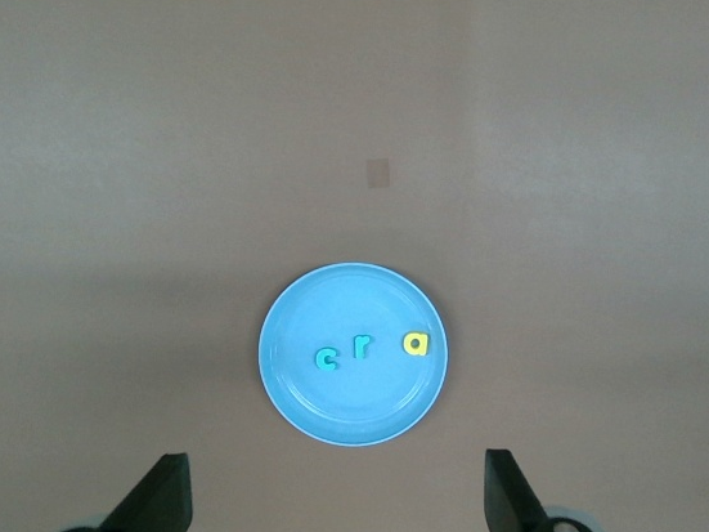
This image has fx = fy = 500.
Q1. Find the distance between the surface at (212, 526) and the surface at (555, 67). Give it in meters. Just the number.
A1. 0.63

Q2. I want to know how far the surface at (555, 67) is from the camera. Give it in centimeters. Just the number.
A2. 51

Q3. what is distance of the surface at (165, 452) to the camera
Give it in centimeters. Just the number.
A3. 57

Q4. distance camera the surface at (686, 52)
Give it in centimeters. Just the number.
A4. 50

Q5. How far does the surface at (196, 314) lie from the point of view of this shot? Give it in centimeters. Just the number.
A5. 55

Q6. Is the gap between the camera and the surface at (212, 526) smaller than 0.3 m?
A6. nope

